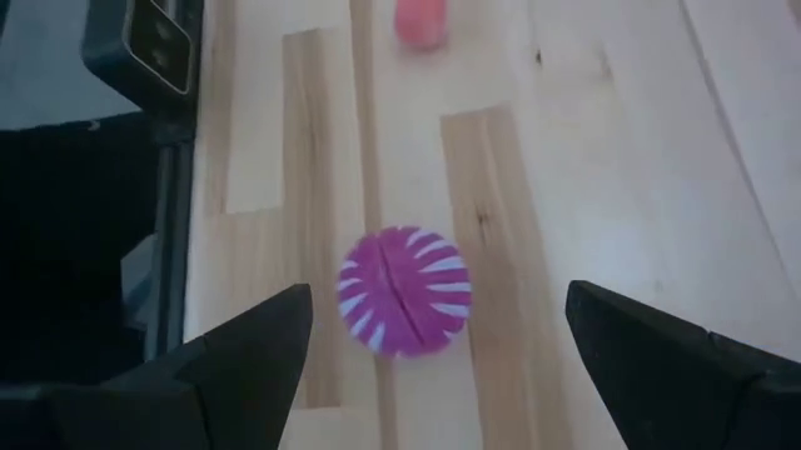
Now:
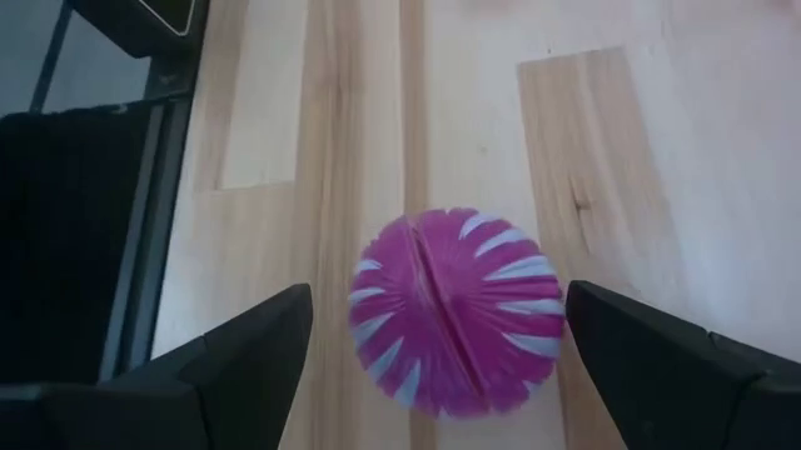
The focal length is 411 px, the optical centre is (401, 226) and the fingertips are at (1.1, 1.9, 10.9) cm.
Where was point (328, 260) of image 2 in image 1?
[312, 262]
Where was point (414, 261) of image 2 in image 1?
[379, 262]
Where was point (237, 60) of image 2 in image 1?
[229, 114]
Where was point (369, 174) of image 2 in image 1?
[338, 199]
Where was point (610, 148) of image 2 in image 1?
[501, 178]
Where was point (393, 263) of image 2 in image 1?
[365, 263]
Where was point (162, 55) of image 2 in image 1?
[166, 109]
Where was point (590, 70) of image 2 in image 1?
[488, 122]
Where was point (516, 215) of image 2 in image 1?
[440, 225]
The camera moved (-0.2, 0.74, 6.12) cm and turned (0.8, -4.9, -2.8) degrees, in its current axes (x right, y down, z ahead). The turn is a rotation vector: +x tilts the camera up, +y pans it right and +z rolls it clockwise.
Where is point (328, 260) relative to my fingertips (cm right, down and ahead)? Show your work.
Match in image 1: (312, 262)
Lens distortion: small
Corrected for the turn = (312, 262) rotated by (-0.8, 4.9, 2.8) degrees = (346, 264)
Parallax in x = 346 - 328 = 18 px
Pixels from centre = 346 - 401 = -55 px
Depth = (focal length × move right - pixels from centre × move ahead) / parallax = (411 × (-0.2) - (-55) × 6.12) / 18 = (-82.2 - (-336.6)) / 18 = 254.4 / 18 = 14.1 cm
Right of the camera = (x - centre x) × depth / focal length = (328 - 401) × 14.1 / 411 = -2.5 cm
Down from the camera = (y - centre y) × depth / focal length = (260 - 226) × 14.1 / 411 = 1.2 cm
From the fingertips = (right, down, depth) - fingertips = (-2.5, 1.2, 14.1) - (1.1, 1.9, 10.9) = (-3.6, -0.7, 3.2) cm
Between the fingers? no
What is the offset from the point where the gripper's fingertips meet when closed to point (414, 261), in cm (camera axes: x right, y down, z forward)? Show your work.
Match in image 1: (379, 262)
Lens distortion: small
Corrected for the turn = (379, 262) rotated by (-0.8, 4.9, 2.8) degrees = (412, 267)
Parallax in y = 267 - 261 = 6 px, too small to triangulate
Estimated depth ≈ 9.4 cm
Right of the camera = (x - centre x) × depth / focal length = (414 - 401) × 9.4 / 411 = 0.3 cm
Down from the camera = (y - centre y) × depth / focal length = (261 - 226) × 9.4 / 411 = 0.8 cm
From the fingertips = (right, down, depth) - fingertips = (0.3, 0.8, 9.4) - (1.1, 1.9, 10.9) = (-0.8, -1.1, -1.5) cm
Between the fingers? maybe
